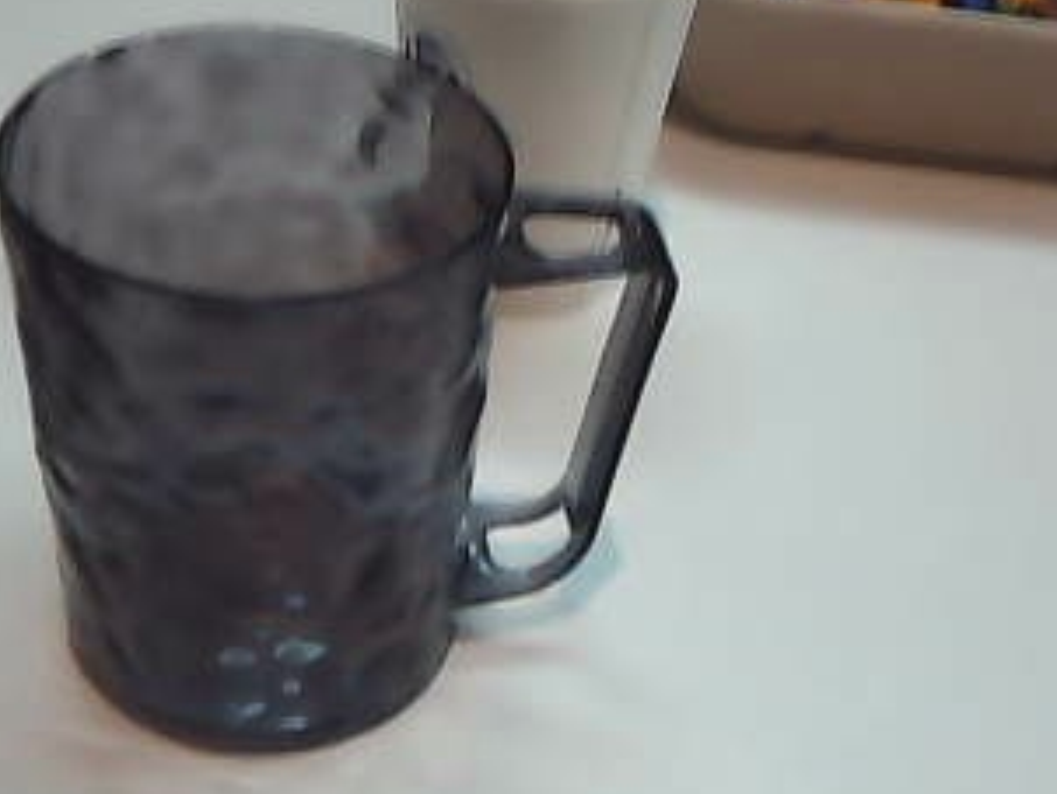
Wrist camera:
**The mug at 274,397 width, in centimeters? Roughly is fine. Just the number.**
10

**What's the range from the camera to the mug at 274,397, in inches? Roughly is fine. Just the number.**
9

